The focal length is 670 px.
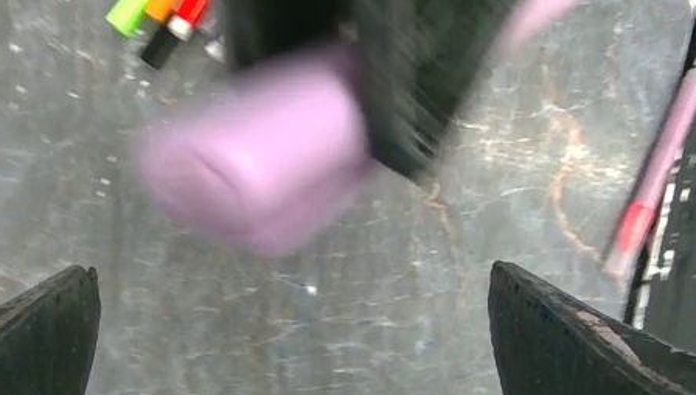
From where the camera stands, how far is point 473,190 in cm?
37.0

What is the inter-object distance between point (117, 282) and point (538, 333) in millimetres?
296

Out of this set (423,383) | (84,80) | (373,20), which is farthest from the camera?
(84,80)

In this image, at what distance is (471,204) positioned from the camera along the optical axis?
0.37m

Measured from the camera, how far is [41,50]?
38.4 centimetres

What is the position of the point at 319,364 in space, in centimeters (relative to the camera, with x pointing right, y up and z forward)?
(-1.6, -8.9, 35.9)

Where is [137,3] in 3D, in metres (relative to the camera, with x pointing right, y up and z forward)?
(-0.121, 0.110, 0.374)

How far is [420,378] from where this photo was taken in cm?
35.8

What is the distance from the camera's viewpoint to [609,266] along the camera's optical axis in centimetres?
35.9

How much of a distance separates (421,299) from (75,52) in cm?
24.4

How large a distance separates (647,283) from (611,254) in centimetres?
2.4

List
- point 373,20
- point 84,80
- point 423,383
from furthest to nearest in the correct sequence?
point 84,80, point 423,383, point 373,20

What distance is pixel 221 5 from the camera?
0.326ft

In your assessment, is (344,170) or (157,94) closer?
(344,170)

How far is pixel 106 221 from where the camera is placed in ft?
1.22

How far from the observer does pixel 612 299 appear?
362mm

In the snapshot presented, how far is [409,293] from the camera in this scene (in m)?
0.36

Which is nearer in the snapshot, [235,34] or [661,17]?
[235,34]

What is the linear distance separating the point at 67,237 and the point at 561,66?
11.49 inches

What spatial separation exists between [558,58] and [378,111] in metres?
0.32

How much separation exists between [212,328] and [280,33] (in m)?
0.28

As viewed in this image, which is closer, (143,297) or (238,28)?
(238,28)

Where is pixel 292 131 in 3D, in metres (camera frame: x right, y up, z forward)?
(-0.007, 0.008, 0.082)
